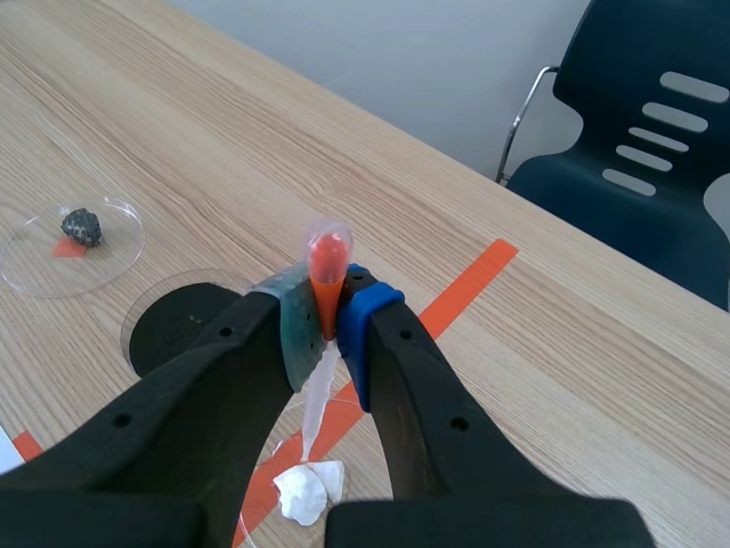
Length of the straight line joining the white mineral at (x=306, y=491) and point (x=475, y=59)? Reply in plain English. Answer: The white mineral at (x=306, y=491) and point (x=475, y=59) are 0.883 meters apart.
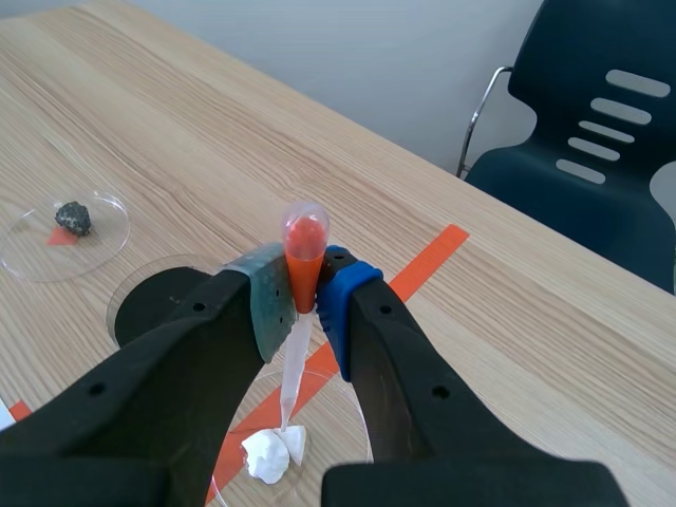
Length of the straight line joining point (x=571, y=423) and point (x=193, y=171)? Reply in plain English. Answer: Point (x=571, y=423) and point (x=193, y=171) are 0.361 meters apart.
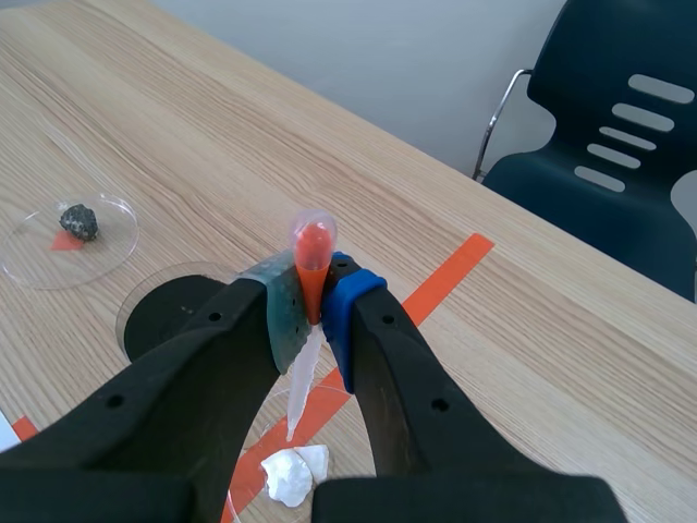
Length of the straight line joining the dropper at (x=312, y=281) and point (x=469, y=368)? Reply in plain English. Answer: The dropper at (x=312, y=281) and point (x=469, y=368) are 0.203 meters apart.
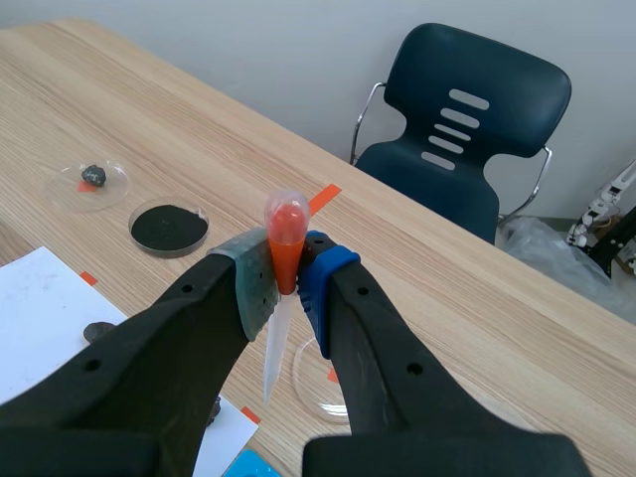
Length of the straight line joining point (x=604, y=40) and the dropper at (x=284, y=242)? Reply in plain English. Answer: Point (x=604, y=40) and the dropper at (x=284, y=242) are 1.404 meters apart.
